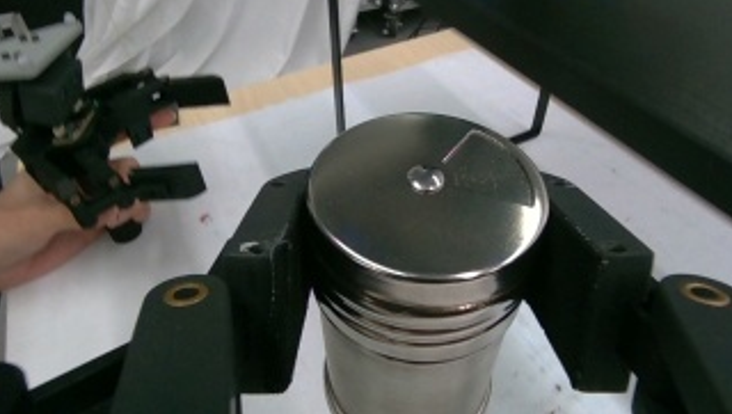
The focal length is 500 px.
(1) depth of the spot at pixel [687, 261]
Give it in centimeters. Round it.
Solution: 36 cm.
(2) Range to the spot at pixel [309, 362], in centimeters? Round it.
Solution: 32 cm.
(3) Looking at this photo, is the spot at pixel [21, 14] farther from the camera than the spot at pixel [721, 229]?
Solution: Yep.
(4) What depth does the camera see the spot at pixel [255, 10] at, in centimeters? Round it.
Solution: 166 cm.
